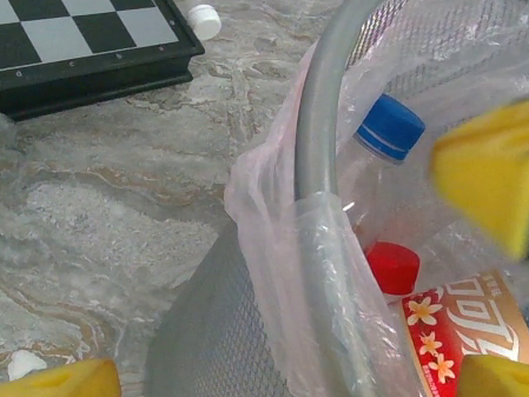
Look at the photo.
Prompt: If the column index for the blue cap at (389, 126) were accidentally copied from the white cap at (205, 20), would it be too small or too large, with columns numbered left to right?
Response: too small

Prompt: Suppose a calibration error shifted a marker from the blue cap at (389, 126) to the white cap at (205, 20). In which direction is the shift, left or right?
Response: left

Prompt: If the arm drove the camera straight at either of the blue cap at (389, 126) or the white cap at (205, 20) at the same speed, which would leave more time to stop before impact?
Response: the white cap

